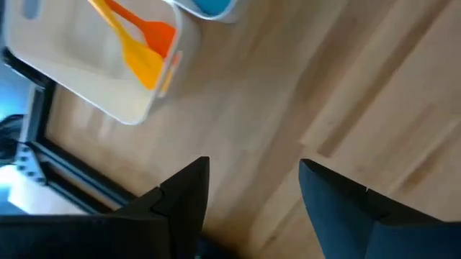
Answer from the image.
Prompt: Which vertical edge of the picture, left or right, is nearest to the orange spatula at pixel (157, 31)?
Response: left

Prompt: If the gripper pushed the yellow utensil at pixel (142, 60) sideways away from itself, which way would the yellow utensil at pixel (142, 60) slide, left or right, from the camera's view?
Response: left

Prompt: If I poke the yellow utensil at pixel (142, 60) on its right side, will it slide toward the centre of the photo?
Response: no

